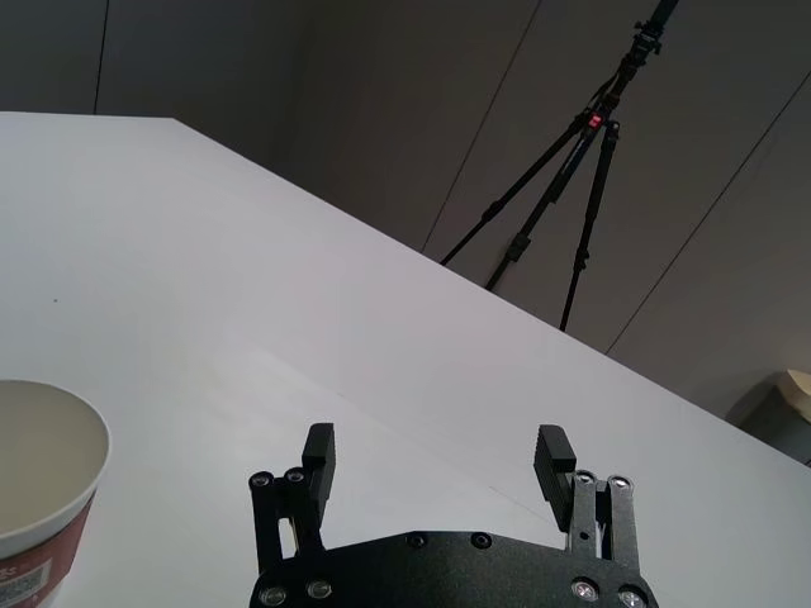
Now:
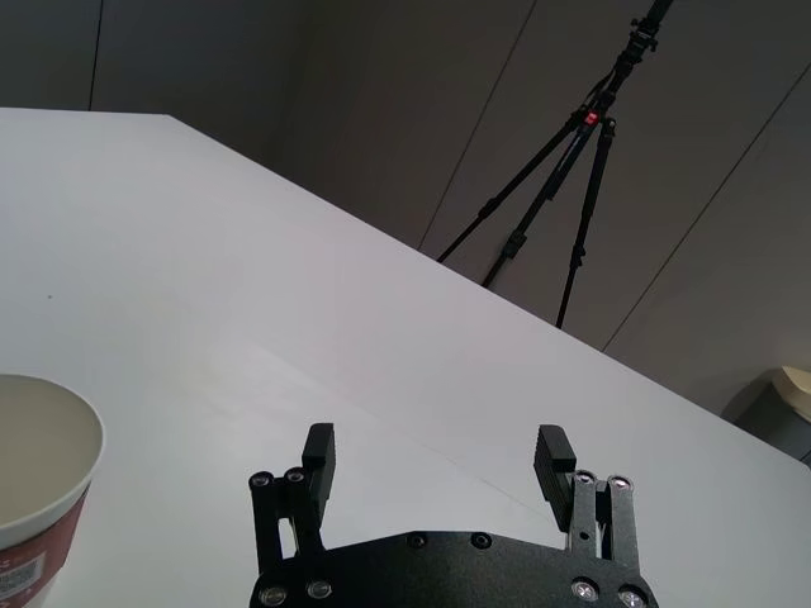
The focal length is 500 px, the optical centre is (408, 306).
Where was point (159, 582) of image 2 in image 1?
[163, 587]
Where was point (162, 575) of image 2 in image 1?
[167, 581]
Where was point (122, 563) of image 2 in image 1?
[127, 568]
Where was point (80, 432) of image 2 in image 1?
[86, 438]
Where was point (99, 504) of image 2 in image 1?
[104, 509]
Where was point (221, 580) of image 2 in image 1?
[225, 586]
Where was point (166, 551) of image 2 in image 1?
[171, 556]
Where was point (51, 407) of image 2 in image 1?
[57, 413]
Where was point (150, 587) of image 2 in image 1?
[155, 592]
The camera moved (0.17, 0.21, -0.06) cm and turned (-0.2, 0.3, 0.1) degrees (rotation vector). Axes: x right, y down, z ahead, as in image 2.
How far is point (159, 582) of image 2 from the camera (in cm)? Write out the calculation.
In image 1: (163, 587)
Lens distortion: small
Without the rotation = (163, 587) rotated by (0.2, -0.3, -0.1) degrees = (161, 586)
Parallax in y = 586 - 582 = 4 px, too small to triangulate
Estimated depth ≈ 30.0 cm
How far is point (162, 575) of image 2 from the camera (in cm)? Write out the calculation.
In image 1: (167, 581)
Lens distortion: small
Without the rotation = (167, 581) rotated by (0.2, -0.3, -0.1) degrees = (165, 580)
Parallax in y = 580 - 575 = 5 px, too small to triangulate
Estimated depth ≈ 30.3 cm
